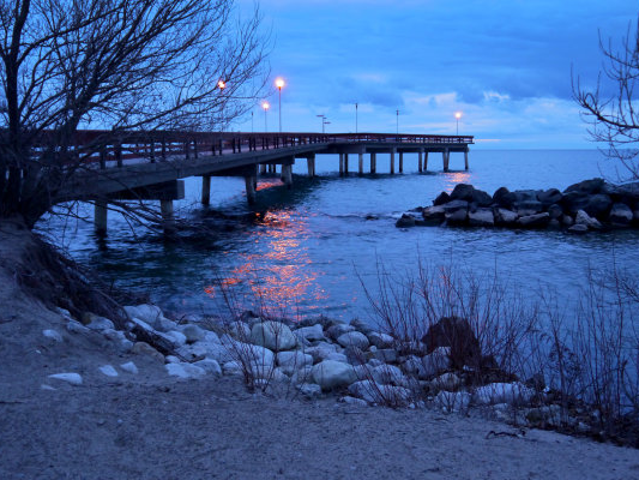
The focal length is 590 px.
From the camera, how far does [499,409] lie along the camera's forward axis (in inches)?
220

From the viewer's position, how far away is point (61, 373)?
4937 mm

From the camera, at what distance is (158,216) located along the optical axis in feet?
31.9

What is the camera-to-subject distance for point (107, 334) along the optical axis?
644 cm

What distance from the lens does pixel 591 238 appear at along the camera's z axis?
23.3 meters

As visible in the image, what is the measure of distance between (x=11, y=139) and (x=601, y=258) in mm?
17270

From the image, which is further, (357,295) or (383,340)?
(357,295)

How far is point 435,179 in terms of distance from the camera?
6937cm

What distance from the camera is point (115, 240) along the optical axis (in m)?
23.0

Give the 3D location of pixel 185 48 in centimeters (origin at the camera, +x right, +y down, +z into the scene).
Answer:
(-205, -292, 904)

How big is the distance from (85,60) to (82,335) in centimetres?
406

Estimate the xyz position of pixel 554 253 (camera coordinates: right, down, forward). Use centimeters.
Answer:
(798, 47, 1982)

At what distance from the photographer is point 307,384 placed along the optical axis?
614cm

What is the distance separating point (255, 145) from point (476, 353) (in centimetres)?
3021

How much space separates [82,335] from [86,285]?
2239mm

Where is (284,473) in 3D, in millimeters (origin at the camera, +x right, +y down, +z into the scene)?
(-221, 1486, 3755)

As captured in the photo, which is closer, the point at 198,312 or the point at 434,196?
the point at 198,312

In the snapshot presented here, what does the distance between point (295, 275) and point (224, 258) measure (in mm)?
3548

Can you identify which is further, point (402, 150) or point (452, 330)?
point (402, 150)

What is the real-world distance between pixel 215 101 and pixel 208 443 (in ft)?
21.6

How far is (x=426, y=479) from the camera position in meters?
3.72

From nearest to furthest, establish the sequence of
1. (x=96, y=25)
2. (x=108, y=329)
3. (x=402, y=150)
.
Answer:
(x=108, y=329), (x=96, y=25), (x=402, y=150)

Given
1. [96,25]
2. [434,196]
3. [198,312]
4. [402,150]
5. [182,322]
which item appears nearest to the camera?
[96,25]
